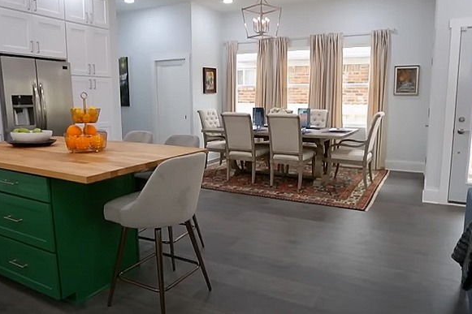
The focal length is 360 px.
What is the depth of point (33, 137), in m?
2.699
